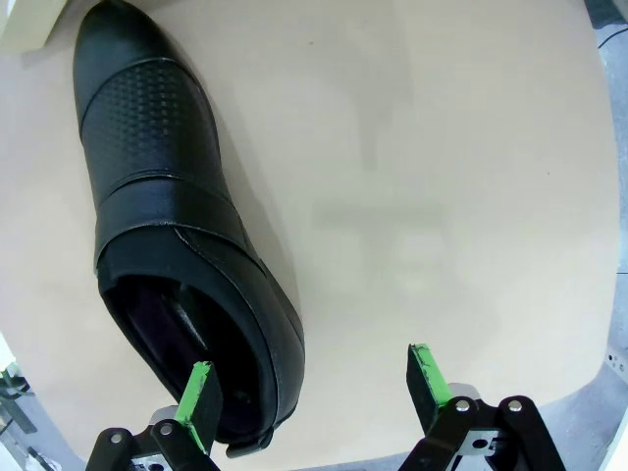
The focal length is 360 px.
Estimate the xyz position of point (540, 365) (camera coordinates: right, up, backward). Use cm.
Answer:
(19.6, -10.2, -25.4)

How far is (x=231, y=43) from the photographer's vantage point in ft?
0.626

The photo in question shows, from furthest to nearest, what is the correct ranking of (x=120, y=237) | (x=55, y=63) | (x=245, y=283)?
(x=55, y=63)
(x=245, y=283)
(x=120, y=237)

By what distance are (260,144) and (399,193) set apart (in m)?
0.091

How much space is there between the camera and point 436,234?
223mm

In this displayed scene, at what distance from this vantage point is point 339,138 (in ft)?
0.680

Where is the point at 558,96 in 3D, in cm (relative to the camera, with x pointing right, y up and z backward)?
(17.2, 10.6, -19.3)

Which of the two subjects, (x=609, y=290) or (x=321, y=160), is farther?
(x=609, y=290)

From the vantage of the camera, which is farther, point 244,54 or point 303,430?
point 303,430

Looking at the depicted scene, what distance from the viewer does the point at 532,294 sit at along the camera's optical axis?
0.235m

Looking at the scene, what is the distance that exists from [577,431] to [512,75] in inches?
75.20

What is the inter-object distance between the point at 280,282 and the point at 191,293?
0.093 m

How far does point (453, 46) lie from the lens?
188mm

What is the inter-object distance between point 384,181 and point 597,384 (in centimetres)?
171.1

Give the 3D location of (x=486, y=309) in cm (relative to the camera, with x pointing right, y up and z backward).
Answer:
(12.7, -4.6, -23.8)

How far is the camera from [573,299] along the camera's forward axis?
236 mm

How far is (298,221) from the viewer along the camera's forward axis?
22.2cm

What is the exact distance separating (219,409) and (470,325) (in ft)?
0.628

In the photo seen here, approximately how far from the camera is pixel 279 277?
0.233 m

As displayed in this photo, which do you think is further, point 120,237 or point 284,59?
point 284,59

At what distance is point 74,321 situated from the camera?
0.250 m

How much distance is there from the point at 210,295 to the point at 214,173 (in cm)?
6.2

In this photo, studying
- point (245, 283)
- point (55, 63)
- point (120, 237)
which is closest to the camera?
point (120, 237)
